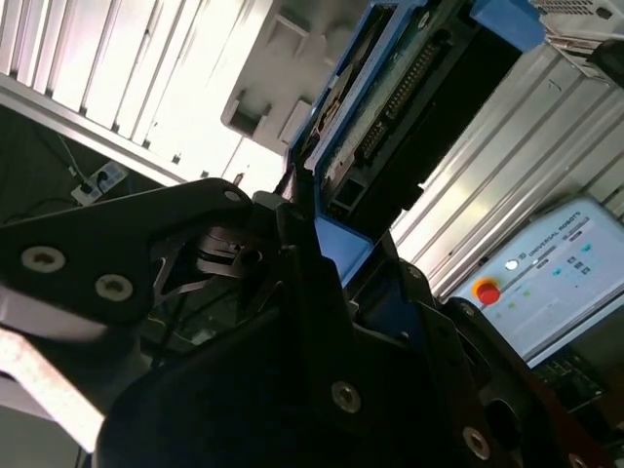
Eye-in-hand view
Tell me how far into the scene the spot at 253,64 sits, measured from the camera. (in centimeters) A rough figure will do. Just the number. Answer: 43
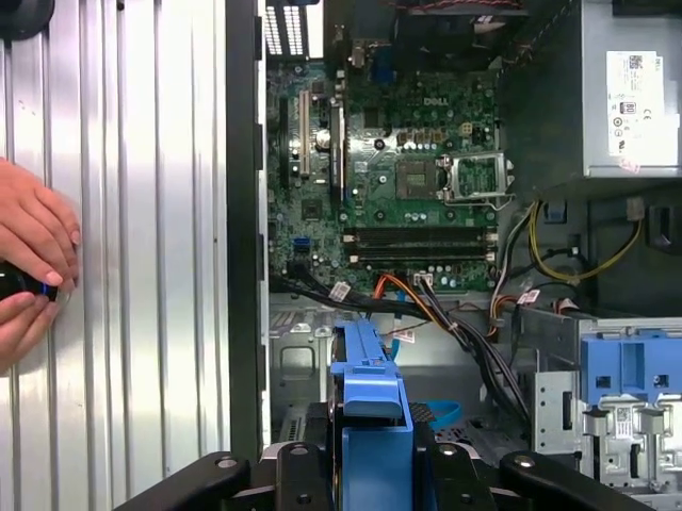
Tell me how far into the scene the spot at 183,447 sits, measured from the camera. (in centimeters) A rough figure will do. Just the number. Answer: 46
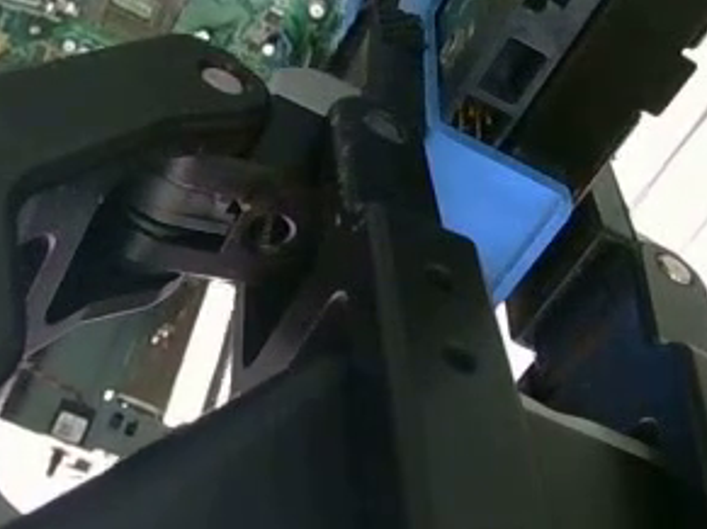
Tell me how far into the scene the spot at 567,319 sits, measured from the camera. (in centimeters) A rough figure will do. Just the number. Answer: 13
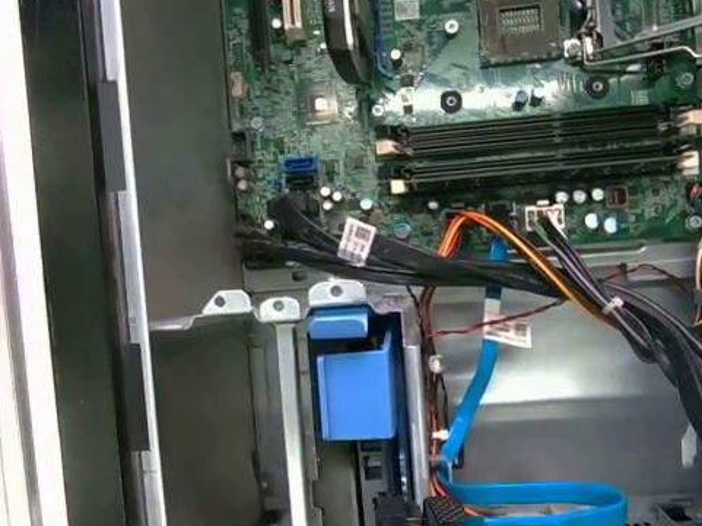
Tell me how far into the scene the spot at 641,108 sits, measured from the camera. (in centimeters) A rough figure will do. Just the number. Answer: 29
